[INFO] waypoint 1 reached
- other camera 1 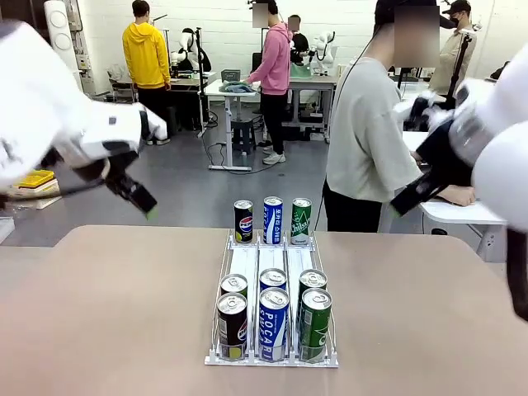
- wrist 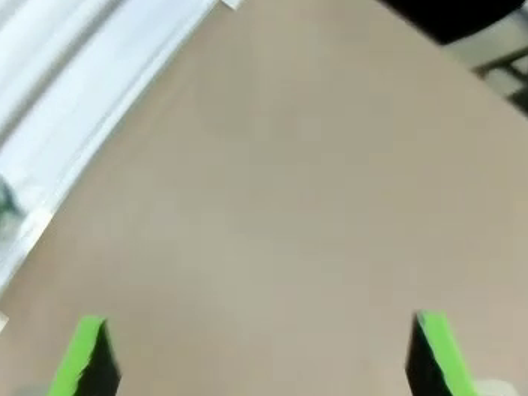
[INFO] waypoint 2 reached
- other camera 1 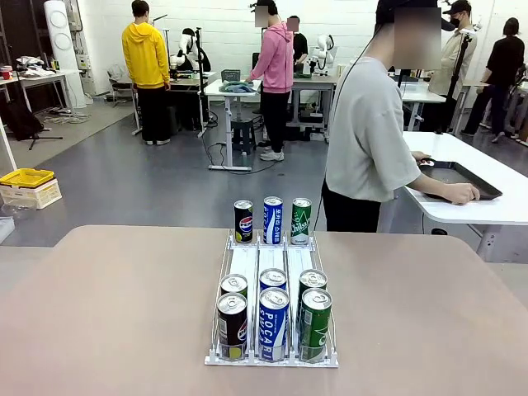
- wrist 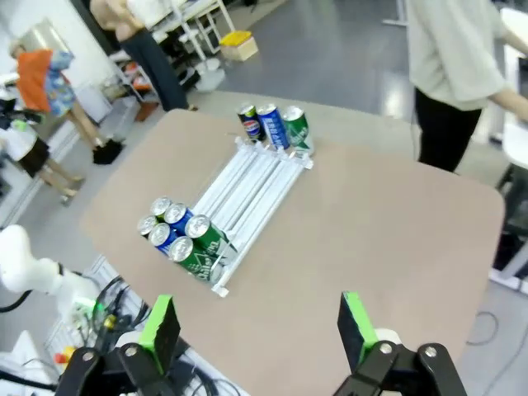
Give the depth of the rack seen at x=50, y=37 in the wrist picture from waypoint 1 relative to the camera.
Roughly 17.2 inches.
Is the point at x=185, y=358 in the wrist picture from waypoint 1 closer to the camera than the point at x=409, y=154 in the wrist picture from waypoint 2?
Yes.
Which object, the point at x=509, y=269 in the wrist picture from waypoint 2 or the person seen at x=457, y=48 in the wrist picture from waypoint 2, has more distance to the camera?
The point at x=509, y=269 in the wrist picture from waypoint 2.
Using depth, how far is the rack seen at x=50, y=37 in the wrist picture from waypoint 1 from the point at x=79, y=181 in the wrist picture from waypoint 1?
Roughly 5.1 inches.
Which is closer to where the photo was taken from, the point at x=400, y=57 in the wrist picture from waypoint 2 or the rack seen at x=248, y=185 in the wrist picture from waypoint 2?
The rack seen at x=248, y=185 in the wrist picture from waypoint 2.
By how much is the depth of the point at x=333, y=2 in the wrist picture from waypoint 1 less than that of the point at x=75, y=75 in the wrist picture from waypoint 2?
106.3 inches.
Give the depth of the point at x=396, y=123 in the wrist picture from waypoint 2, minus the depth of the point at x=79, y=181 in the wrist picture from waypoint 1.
56.6 inches.
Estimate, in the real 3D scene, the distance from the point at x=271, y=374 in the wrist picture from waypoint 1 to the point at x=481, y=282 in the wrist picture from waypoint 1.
Roughly 9.0 inches.
